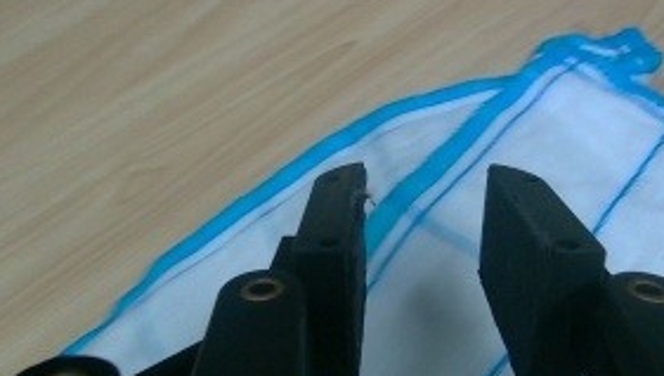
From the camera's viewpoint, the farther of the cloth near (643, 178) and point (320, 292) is the cloth near (643, 178).
